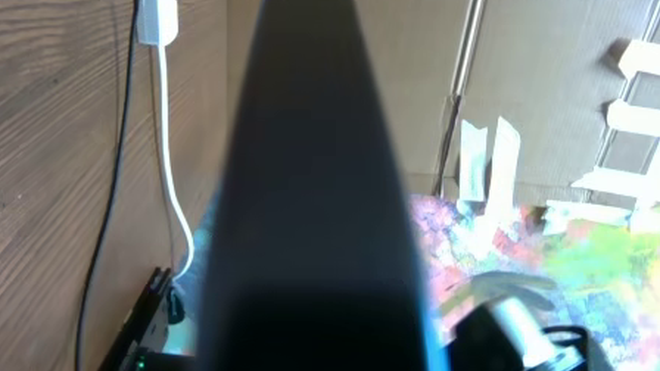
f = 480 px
quick q: pixel (x=58, y=296) farther from cam than pixel (x=464, y=121)?
[A] Yes [B] No
Answer: B
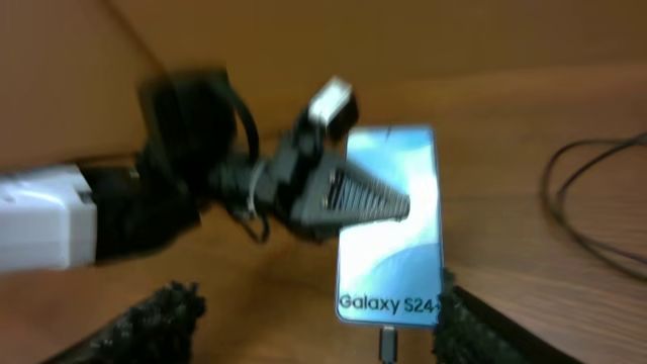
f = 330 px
quick q: pixel (x=43, y=335) farther from cam than pixel (x=560, y=321)?
[A] Yes [B] No
Answer: A
